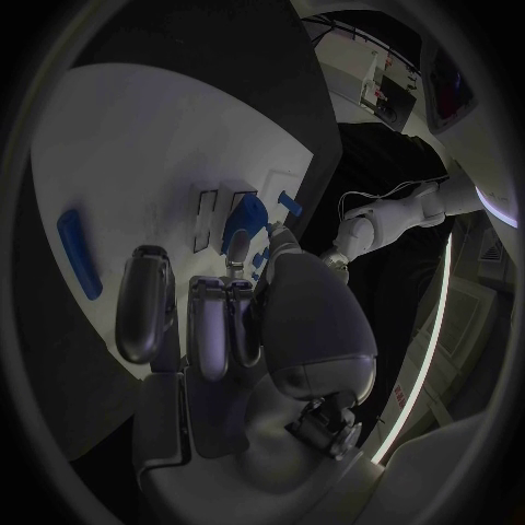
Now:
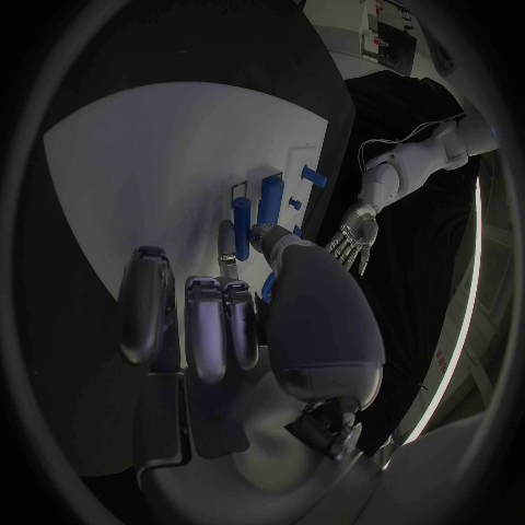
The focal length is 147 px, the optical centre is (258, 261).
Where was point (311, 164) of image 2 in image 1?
[289, 191]
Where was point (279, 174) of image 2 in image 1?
[254, 192]
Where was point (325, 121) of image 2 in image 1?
[310, 154]
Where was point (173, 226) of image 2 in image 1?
[133, 217]
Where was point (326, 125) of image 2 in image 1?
[311, 158]
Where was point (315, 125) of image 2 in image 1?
[300, 154]
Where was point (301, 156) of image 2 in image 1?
[280, 181]
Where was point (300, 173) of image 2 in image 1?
[277, 197]
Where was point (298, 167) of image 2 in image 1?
[275, 191]
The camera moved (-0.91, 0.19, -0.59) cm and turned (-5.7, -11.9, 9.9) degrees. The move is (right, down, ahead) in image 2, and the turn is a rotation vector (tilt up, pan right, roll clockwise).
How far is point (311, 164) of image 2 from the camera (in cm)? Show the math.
Match in image 1: (289, 191)
Lens distortion: too large to triangulate
Depth by eye ≈ 26.3 cm
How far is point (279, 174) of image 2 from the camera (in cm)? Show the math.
Match in image 1: (254, 192)
Lens distortion: too large to triangulate
Depth by eye ≈ 15.8 cm
